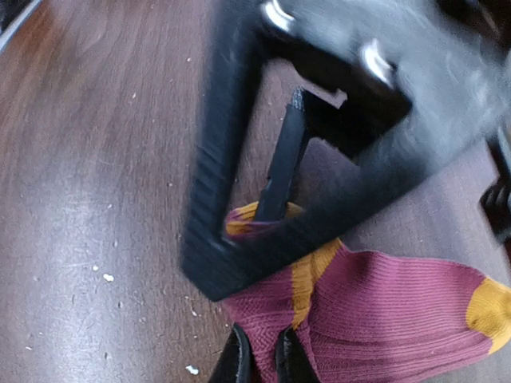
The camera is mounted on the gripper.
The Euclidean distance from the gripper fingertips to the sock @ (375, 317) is 61mm.
